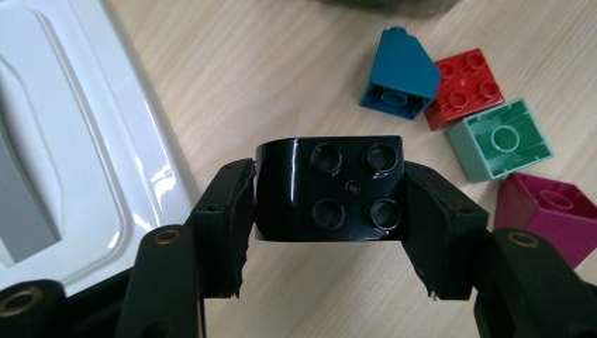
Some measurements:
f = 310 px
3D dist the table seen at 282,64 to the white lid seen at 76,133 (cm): 12
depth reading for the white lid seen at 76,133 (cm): 17
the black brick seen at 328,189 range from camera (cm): 9
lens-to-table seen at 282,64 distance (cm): 18
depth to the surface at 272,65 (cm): 18
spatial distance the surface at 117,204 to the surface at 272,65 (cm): 12
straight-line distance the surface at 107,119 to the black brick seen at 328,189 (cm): 15
